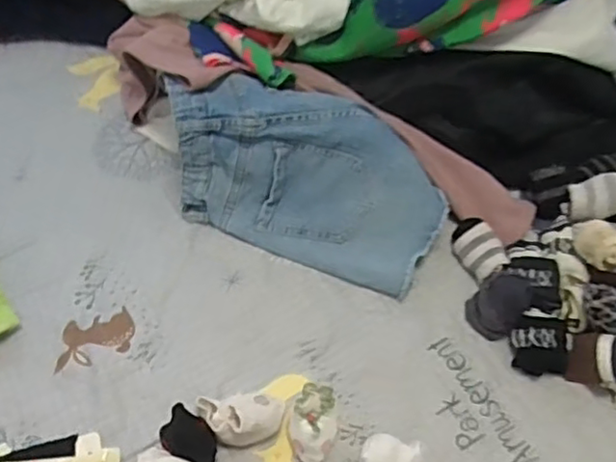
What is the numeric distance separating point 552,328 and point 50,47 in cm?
85.2

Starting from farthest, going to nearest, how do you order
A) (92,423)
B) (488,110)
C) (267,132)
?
(488,110) → (267,132) → (92,423)

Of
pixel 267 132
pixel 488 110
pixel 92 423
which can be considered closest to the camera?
pixel 92 423

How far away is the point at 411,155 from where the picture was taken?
847mm

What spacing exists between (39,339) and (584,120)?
2.732ft

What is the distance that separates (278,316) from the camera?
815mm

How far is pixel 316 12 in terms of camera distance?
2.723ft

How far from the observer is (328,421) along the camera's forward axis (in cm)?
72.3

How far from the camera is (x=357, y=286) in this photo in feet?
2.800

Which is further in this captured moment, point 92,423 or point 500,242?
point 500,242

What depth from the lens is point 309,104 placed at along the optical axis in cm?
80.2

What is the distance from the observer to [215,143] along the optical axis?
0.821 metres

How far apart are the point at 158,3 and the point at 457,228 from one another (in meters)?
0.505

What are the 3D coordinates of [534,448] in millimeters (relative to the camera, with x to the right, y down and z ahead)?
(262, 251, 753)

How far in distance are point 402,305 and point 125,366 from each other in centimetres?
35.5

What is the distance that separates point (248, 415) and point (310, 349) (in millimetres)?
133

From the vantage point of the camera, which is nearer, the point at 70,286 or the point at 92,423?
the point at 92,423

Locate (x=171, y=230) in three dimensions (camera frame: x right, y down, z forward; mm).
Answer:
(-186, -1, 878)

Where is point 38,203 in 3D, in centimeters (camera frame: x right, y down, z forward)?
(-37.2, -3.9, 88.7)

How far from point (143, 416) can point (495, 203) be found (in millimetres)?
527

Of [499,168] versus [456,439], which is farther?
[499,168]

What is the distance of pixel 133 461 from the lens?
69.8 cm

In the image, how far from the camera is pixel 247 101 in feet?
2.676
